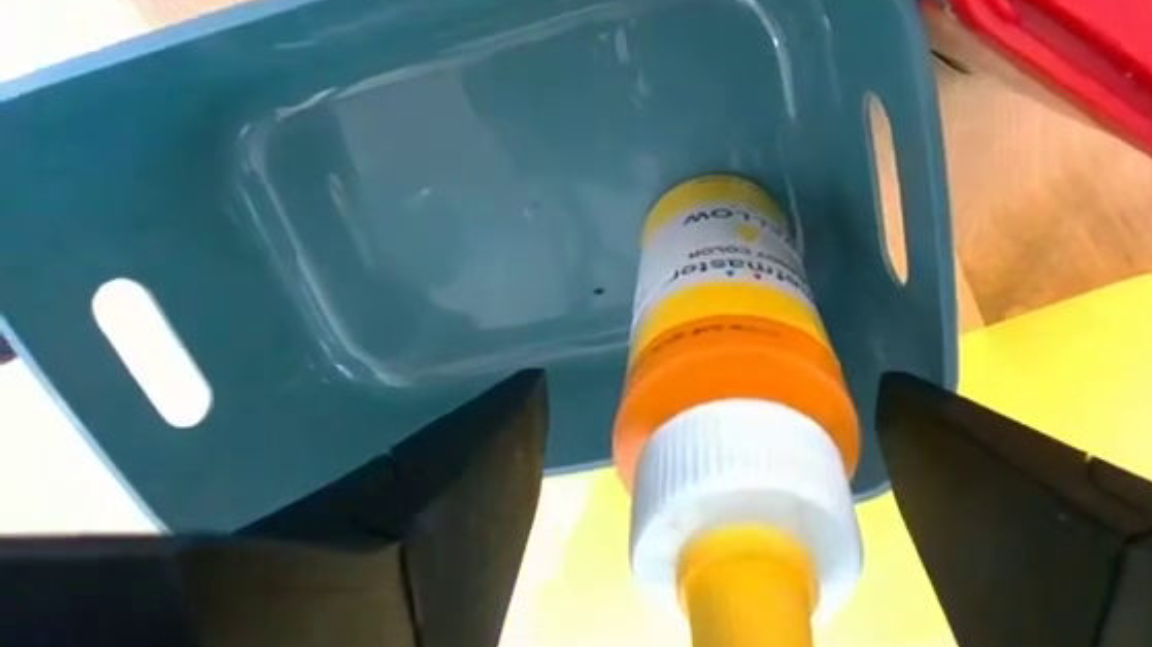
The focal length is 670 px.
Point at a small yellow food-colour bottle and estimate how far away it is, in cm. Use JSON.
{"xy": [734, 425], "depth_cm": 8.0}
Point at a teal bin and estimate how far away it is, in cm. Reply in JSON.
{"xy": [363, 163], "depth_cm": 15.8}
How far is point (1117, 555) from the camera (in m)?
0.058
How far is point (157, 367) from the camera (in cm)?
19.3
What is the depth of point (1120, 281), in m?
0.161
